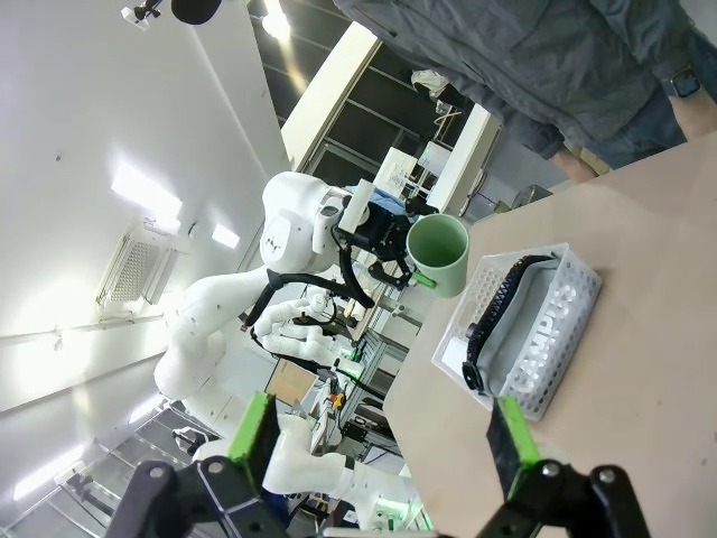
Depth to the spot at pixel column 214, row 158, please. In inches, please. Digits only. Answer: 121.9
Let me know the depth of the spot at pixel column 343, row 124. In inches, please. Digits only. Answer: 201.3
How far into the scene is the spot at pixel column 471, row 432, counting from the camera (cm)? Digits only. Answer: 57.6
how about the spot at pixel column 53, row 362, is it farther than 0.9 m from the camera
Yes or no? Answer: yes
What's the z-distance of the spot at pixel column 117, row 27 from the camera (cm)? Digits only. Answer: 137.9
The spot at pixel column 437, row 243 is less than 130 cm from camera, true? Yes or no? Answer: yes
